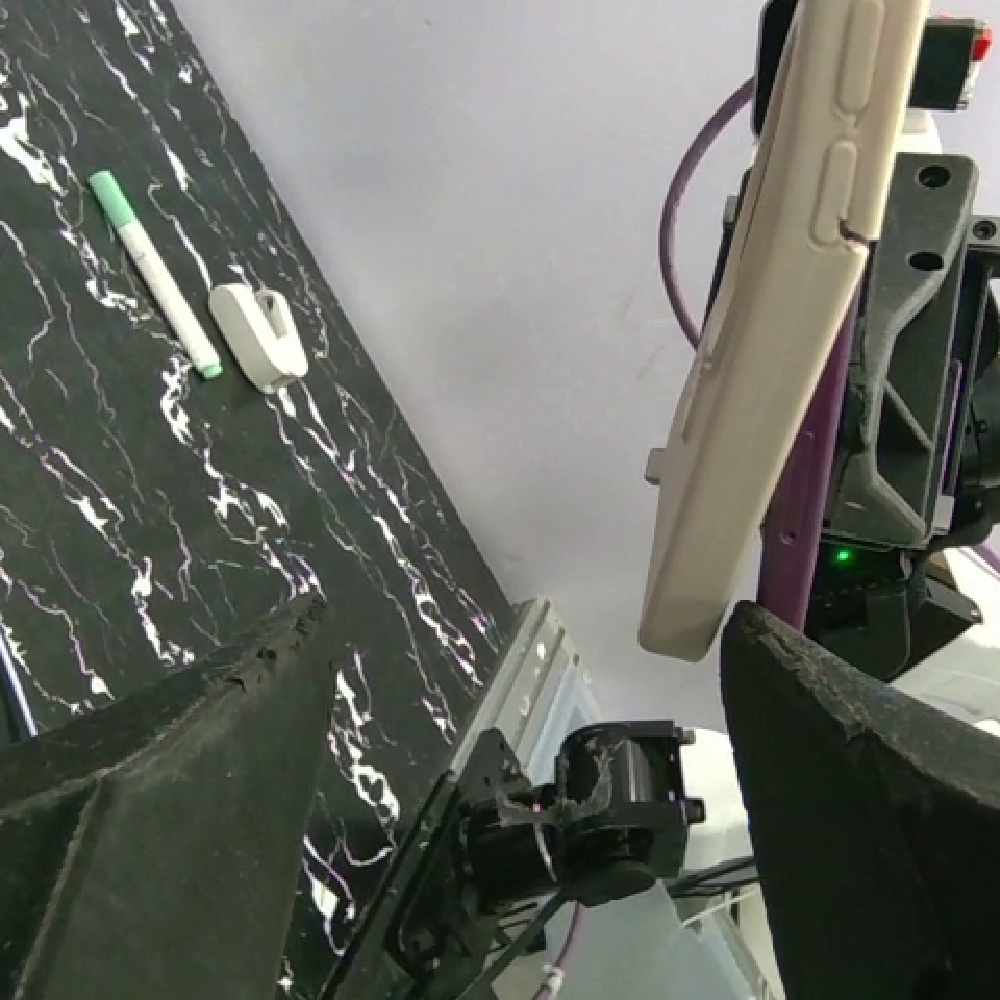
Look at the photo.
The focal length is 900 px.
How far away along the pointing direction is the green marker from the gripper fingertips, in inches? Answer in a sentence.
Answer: Along the gripper's pointing direction, the green marker lies ahead of the fingertips by 12.9 in.
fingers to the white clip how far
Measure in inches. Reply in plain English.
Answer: Straight-line range from the fingertips to the white clip: 17.2 in.
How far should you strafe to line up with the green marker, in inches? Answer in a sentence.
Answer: In the left-right direction, the green marker is displaced from the claw by 8.1 in to the left.
